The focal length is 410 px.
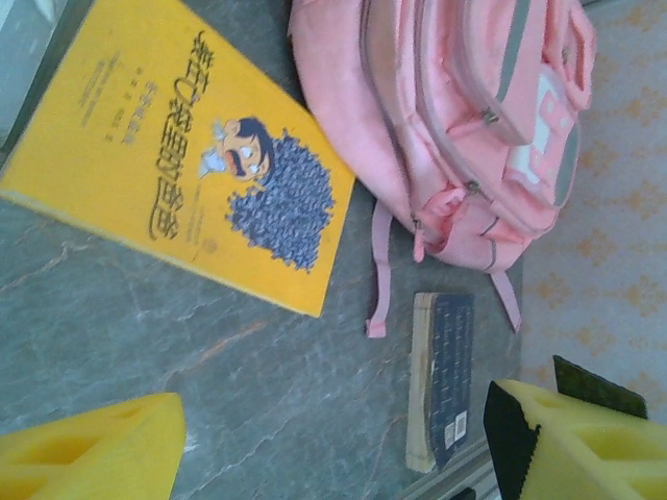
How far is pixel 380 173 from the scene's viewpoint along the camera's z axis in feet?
1.11

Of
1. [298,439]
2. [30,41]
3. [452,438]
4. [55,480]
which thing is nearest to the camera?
[55,480]

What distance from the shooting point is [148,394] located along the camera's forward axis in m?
0.24

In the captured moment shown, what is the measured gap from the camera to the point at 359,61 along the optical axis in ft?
0.94

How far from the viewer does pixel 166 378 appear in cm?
24.5

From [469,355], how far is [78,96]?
47.5cm

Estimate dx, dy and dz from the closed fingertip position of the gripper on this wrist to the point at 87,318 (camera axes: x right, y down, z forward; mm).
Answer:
(-128, 1, 121)

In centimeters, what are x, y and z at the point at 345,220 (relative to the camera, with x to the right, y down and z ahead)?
(1.5, -2.7, 35.8)

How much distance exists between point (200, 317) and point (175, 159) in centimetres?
9.9

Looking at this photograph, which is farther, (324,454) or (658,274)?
(658,274)

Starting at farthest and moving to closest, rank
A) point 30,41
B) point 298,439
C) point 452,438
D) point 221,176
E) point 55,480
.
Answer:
point 452,438
point 298,439
point 221,176
point 30,41
point 55,480

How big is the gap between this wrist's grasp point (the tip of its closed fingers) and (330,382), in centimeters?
26.6

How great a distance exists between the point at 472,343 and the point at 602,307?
0.865 feet

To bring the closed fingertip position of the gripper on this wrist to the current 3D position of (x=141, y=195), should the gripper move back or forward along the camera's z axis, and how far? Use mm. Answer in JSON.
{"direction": "forward", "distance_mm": 124}

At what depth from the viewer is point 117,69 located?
0.689ft

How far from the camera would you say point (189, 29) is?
0.785 feet

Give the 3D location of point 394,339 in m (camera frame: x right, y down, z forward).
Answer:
(0.067, 0.089, 0.413)

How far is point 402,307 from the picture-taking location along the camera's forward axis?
1.384 ft

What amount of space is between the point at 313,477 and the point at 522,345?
489 mm

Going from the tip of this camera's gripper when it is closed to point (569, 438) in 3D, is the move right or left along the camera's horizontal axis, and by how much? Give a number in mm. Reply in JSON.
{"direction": "right", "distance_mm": 37}

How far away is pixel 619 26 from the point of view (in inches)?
25.04

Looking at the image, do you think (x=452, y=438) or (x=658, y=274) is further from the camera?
(x=658, y=274)

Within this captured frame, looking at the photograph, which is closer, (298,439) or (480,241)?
(298,439)

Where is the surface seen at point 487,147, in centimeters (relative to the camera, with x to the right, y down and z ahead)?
(13.9, -9.1, 35.7)

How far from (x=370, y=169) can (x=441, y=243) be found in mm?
123

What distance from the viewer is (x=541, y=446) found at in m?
0.07

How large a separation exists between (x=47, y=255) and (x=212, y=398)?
5.17 inches
